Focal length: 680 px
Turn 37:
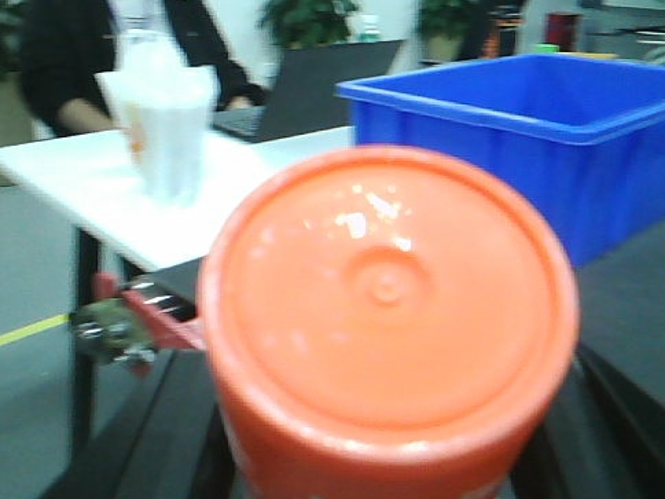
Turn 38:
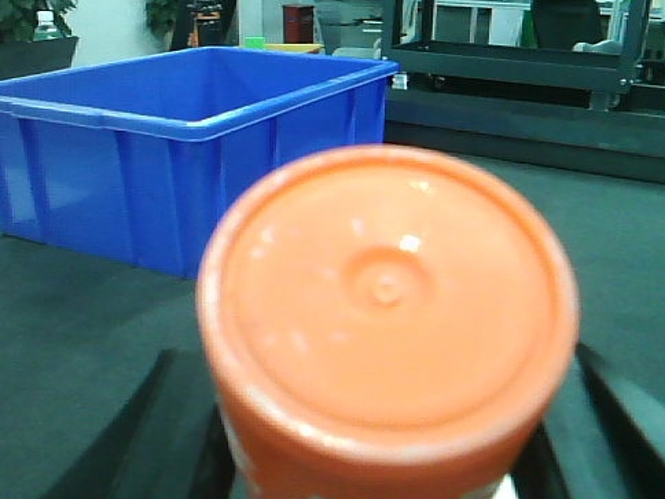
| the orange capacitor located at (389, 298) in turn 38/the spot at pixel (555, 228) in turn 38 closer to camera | the orange capacitor located at (389, 298) in turn 38 |
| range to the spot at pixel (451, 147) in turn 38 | 112 cm |
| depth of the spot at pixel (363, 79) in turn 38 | 89 cm |
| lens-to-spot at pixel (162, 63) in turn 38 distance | 100 cm |
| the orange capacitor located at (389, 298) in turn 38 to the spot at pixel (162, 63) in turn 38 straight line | 100 cm |
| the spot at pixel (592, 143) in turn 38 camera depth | 101 cm |
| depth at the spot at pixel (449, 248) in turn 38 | 9 cm |
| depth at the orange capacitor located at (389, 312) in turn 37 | 8 cm |
